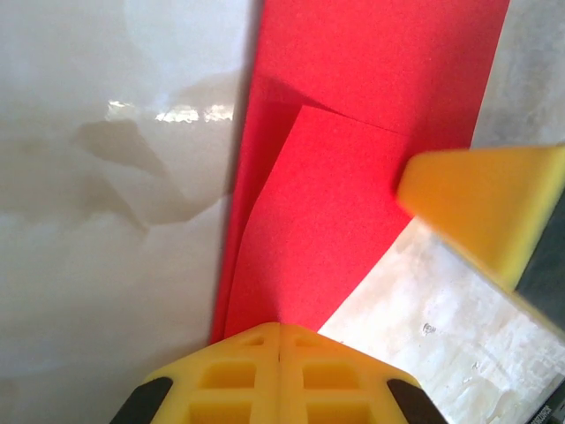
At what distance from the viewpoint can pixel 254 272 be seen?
83mm

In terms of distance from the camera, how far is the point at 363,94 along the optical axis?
8.8cm

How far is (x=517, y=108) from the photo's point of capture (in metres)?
0.14

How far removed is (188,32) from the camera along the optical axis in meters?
0.06

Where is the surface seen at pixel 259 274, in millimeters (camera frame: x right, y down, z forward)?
(-4, 14, 84)

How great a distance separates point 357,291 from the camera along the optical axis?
11.1 cm

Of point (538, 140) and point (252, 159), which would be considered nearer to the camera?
point (252, 159)

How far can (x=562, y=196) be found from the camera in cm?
6.9

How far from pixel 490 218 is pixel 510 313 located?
0.18m

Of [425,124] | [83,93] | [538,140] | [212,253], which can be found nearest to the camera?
[83,93]

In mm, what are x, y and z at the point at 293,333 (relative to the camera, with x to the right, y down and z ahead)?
(4, 29, 84)

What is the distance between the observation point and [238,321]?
0.08 metres

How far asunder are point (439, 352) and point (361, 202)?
10.8 cm

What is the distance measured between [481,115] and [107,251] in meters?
0.13

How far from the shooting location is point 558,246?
7.1cm

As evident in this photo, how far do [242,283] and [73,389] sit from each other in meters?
0.04

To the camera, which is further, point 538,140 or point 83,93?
point 538,140

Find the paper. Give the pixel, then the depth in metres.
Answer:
[353, 168], 0.093 metres
